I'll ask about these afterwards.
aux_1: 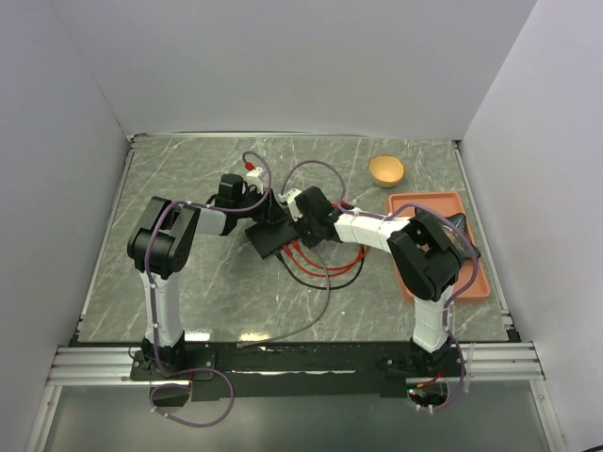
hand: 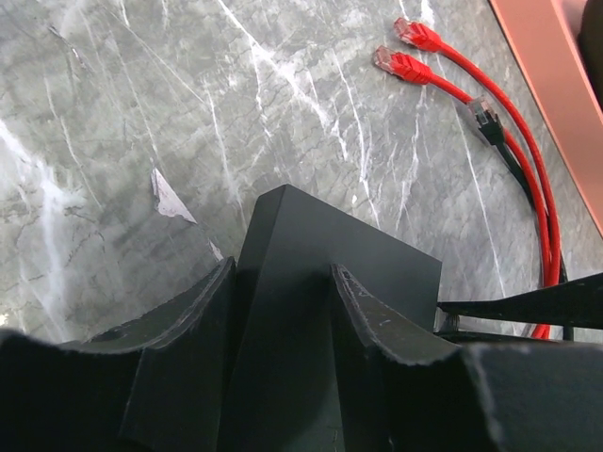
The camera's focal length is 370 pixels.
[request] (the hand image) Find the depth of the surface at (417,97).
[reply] The photo places the surface at (417,97) at a depth of 0.242 m.
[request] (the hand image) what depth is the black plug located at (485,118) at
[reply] The camera is separated from the black plug located at (485,118) by 0.263 m.
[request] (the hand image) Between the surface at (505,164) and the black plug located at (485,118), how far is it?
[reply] Taking depth into account, the black plug located at (485,118) and the surface at (505,164) are 0.049 m apart.
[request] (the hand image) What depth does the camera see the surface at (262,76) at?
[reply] As far as I can tell, the surface at (262,76) is 0.179 m from the camera.
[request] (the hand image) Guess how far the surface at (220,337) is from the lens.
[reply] The surface at (220,337) has a depth from the camera of 0.100 m.
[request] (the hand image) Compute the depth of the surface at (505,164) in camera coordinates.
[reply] The photo places the surface at (505,164) at a depth of 0.290 m.
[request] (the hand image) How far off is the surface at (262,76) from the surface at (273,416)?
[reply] Between the surface at (273,416) and the surface at (262,76), the distance is 0.149 m.
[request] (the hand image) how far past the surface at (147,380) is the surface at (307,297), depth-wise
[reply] Subtracting the depth of the surface at (147,380) from that of the surface at (307,297) gives 0.089 m.
